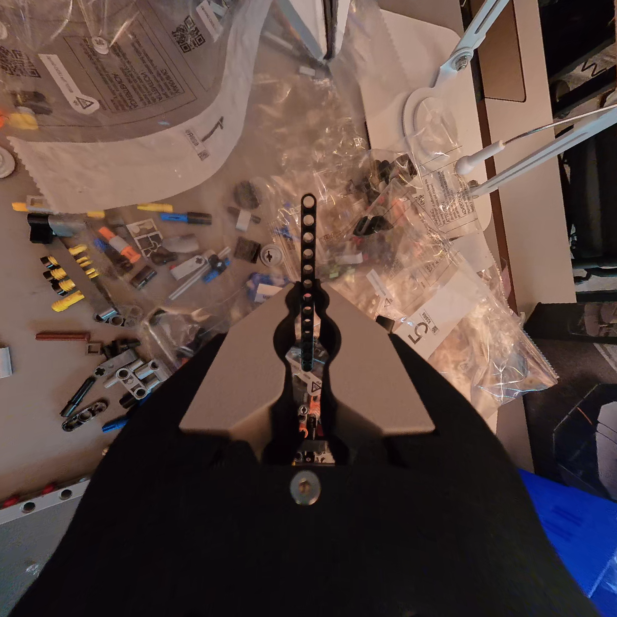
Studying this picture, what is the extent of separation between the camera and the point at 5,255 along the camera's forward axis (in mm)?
146

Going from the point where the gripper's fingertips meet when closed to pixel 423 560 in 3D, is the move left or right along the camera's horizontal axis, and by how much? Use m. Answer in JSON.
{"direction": "right", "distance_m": 0.018}

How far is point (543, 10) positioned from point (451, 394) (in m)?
2.235

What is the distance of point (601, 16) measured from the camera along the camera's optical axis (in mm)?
1140

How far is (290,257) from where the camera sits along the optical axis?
0.209m

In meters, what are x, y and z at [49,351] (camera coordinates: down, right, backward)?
(0.026, -0.154, -0.154)

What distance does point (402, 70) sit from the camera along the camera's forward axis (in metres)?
0.262

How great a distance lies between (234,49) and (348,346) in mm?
246

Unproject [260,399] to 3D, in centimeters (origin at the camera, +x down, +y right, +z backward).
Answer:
(2.5, -1.3, -7.0)

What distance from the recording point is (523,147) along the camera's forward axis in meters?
0.354

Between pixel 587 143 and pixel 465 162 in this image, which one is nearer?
pixel 465 162

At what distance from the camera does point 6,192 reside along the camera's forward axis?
0.479ft

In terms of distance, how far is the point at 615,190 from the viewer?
0.817 m

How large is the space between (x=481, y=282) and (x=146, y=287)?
270 mm

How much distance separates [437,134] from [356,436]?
0.971 feet

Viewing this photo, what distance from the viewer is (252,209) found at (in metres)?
0.201

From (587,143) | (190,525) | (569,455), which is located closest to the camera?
(190,525)

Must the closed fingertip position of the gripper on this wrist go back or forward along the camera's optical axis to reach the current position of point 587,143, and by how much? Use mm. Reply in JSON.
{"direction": "forward", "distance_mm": 693}

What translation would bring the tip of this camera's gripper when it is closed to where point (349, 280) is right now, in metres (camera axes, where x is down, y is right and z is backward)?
(-0.007, 0.031, -0.050)

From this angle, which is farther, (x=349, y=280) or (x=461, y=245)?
(x=461, y=245)

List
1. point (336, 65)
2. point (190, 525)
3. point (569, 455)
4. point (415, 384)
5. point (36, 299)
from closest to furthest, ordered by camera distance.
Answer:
point (190, 525)
point (415, 384)
point (36, 299)
point (336, 65)
point (569, 455)

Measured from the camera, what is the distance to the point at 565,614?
3.8cm

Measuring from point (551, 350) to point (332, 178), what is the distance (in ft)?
1.083

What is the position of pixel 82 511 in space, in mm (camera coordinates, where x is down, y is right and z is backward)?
(38, -43, -49)

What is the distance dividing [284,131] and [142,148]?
0.106 metres

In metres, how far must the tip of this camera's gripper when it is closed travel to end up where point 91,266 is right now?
0.135
